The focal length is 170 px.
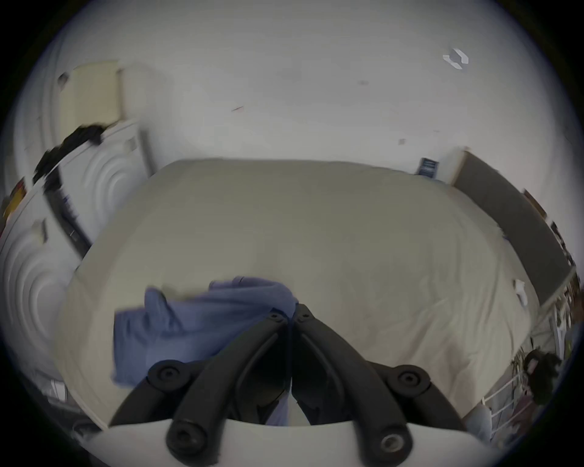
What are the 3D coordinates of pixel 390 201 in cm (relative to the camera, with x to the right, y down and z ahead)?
(37.4, -12.6, 58.7)

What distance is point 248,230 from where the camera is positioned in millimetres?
425

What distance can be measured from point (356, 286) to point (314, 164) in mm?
653

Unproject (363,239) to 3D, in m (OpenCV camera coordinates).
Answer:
(0.184, 0.014, 0.424)

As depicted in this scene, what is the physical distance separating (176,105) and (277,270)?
1.038 m

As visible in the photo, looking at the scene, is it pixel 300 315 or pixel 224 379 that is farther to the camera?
pixel 300 315

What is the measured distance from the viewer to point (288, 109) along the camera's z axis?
2.382 ft

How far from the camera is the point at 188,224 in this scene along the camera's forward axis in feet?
1.397

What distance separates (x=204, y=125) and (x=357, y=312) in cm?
105.8

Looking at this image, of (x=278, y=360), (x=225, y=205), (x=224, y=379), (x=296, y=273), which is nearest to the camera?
(x=224, y=379)

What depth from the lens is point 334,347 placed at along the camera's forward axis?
64 millimetres

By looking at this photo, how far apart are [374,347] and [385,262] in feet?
0.673

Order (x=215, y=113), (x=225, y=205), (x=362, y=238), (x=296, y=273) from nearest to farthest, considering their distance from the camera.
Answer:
(x=296, y=273) < (x=362, y=238) < (x=225, y=205) < (x=215, y=113)

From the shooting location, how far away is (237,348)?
0.062m

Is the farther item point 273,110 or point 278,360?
point 273,110

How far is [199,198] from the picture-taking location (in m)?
0.520

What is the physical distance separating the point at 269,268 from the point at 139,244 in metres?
0.381

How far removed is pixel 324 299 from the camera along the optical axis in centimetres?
30.4

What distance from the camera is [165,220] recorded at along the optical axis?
43.2 centimetres

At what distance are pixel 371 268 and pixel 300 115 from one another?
799 millimetres

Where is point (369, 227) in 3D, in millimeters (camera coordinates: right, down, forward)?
(222, -20, 463)

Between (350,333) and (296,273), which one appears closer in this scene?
(350,333)

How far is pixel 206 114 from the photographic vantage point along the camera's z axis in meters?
0.705
